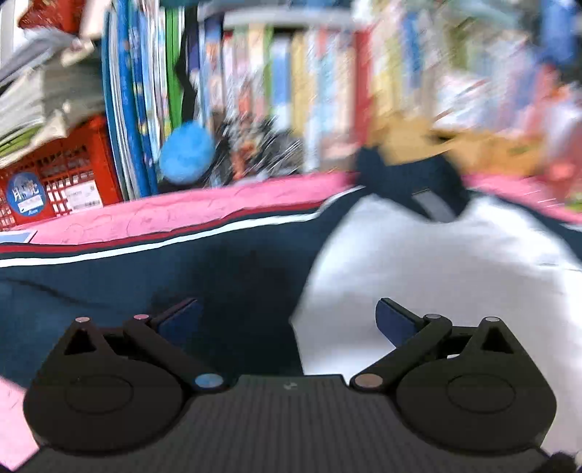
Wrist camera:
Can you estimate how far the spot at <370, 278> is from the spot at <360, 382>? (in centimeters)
16.4 cm
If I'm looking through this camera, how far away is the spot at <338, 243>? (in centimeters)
24.8 cm
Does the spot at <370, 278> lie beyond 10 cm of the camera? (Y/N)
Y
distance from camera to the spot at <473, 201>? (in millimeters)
298 mm
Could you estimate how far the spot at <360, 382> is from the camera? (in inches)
2.3 in
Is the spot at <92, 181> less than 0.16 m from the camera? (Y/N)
N
